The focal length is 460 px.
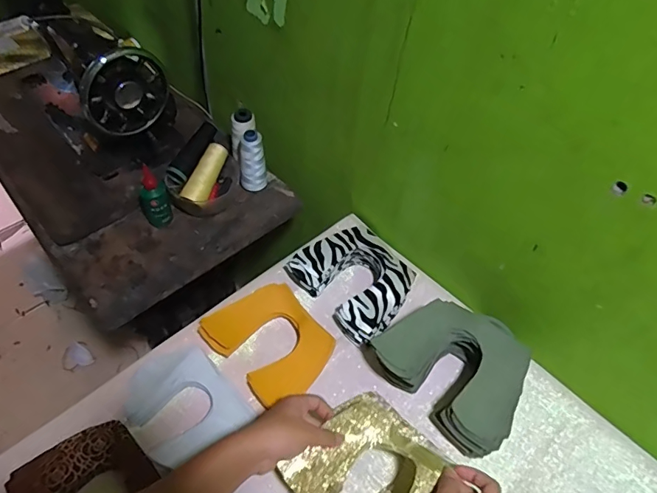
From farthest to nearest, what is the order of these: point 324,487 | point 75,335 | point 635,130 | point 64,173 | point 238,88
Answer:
point 75,335, point 238,88, point 64,173, point 324,487, point 635,130

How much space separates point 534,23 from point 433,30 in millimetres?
112

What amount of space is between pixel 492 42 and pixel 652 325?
1.079 feet

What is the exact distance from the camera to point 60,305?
147.5cm

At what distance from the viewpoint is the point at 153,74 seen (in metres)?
0.717

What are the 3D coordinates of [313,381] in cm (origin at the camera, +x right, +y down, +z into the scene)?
(-2.2, 17.8, 60.2)

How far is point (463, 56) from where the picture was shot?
0.494 metres

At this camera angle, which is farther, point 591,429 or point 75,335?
point 75,335

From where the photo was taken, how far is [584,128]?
443 mm

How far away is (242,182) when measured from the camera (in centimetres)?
80.0

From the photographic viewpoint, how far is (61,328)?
4.572 feet

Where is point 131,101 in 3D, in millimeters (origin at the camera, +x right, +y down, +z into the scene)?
(-314, -230, 707)

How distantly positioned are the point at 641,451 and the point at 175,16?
3.606 ft

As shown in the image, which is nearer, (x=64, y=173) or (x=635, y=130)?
(x=635, y=130)

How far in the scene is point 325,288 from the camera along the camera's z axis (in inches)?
27.23

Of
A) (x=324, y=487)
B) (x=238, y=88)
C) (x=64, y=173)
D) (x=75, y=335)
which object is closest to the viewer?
(x=324, y=487)

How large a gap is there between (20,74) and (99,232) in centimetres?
52.6

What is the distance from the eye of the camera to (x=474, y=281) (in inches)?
26.11

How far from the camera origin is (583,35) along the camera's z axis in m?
0.403

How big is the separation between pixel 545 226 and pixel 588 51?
7.35 inches

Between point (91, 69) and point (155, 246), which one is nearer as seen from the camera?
point (91, 69)

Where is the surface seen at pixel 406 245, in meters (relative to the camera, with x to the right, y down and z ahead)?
(0.119, -0.002, 0.720)

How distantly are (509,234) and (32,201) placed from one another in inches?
29.04
